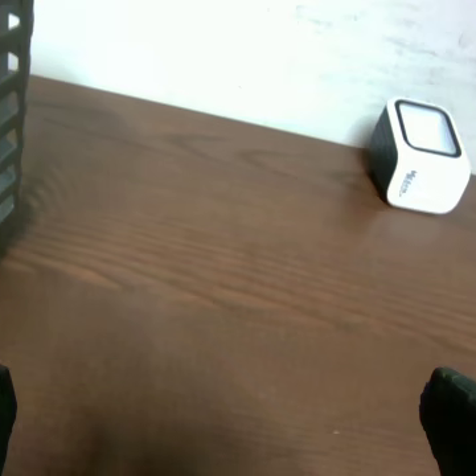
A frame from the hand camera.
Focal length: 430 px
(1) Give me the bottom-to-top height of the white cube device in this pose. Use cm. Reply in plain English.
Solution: It stands 8.6 cm high.
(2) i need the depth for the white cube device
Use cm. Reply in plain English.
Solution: Estimated at 45.0 cm.
